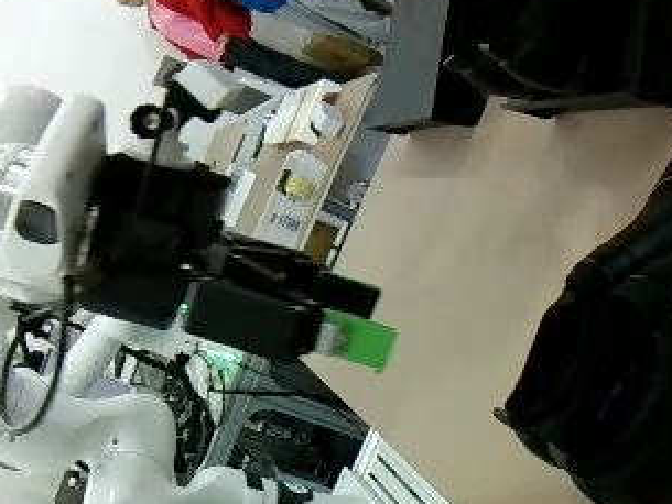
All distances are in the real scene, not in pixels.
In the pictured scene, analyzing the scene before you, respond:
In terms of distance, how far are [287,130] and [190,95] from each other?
6.840 feet

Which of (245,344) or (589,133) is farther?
(589,133)

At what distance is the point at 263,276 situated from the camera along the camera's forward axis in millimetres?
410

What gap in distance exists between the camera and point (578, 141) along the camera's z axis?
74.5 centimetres

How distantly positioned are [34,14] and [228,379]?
2569mm

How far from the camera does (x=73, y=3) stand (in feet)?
12.412

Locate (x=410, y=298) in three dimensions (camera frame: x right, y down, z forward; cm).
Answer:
(8.9, 5.5, 95.0)

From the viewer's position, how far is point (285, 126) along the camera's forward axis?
2.536m

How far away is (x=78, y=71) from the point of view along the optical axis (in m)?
3.874

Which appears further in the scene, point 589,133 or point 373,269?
point 373,269

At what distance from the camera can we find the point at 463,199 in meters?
0.927

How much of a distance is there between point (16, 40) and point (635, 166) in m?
3.780

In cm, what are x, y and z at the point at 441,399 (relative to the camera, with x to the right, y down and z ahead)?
(10.6, 14.7, 78.3)

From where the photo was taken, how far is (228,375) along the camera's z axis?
214.5 cm

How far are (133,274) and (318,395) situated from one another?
1899 millimetres

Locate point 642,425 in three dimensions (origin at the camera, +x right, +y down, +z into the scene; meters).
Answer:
(0.167, 0.092, 0.404)

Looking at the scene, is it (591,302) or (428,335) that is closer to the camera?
(591,302)

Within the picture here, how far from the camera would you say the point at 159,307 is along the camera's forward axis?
0.425 metres

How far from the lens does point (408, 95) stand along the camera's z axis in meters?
1.031

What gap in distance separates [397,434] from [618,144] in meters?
0.380

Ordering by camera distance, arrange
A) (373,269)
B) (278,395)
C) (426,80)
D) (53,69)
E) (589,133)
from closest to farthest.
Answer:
(589,133)
(426,80)
(373,269)
(278,395)
(53,69)

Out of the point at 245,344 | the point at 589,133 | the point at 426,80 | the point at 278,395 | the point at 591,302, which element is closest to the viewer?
the point at 245,344

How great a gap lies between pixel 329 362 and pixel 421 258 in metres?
0.230
